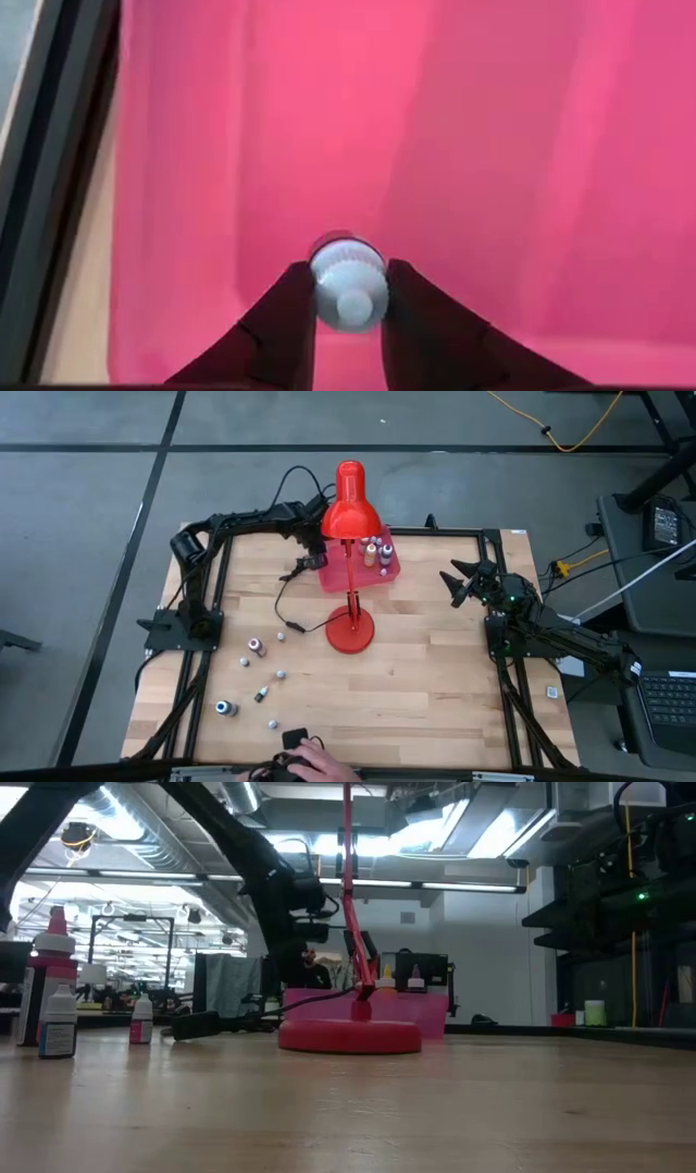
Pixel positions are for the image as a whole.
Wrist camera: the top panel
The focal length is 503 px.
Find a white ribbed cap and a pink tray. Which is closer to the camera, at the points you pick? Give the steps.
White ribbed cap: at (345, 285), depth ~ 9.4 cm
Pink tray: at (578, 145), depth ~ 15.9 cm
Depths: 9.4 < 15.9
Answer: white ribbed cap
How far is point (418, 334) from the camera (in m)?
0.074
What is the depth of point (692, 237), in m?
0.153
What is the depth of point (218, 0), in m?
0.173
